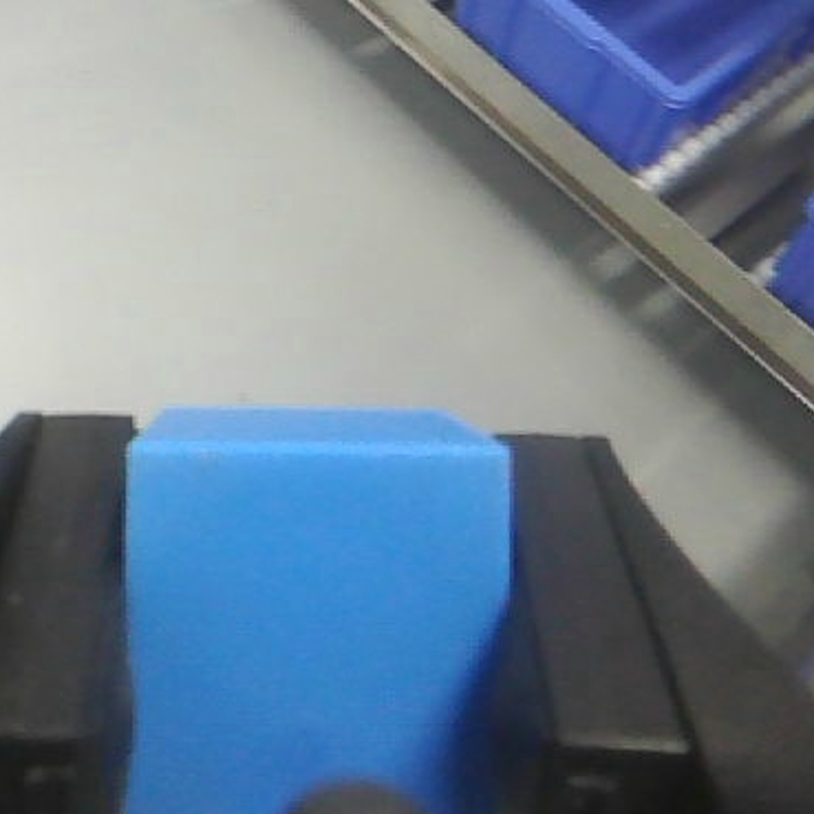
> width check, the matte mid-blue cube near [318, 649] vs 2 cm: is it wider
yes
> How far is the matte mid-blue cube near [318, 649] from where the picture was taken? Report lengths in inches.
Maybe 4.2 in.
